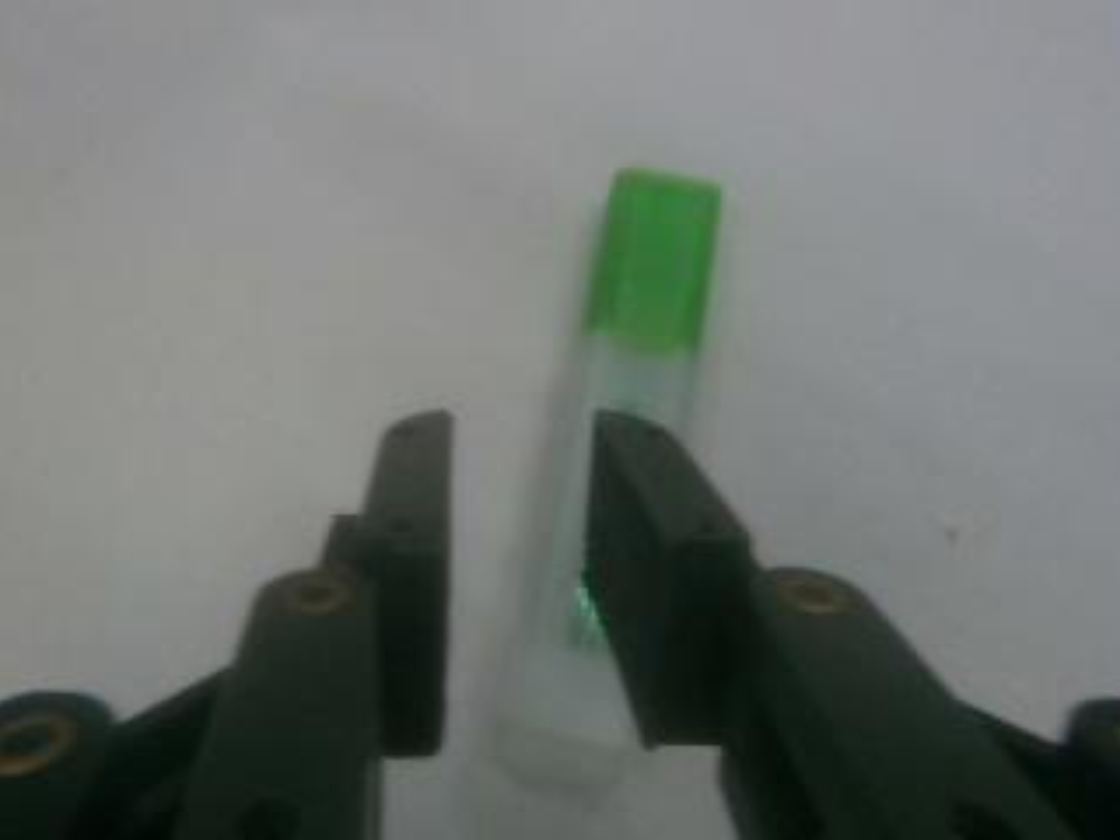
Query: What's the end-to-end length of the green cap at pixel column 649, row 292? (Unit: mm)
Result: 37 mm
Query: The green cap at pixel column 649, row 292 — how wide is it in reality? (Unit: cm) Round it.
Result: 2 cm
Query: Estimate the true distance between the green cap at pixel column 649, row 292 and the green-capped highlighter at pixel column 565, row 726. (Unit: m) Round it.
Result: 0.09 m
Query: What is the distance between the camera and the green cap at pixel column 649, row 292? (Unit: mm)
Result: 153 mm
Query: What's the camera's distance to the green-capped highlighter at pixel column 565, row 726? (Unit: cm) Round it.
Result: 14 cm
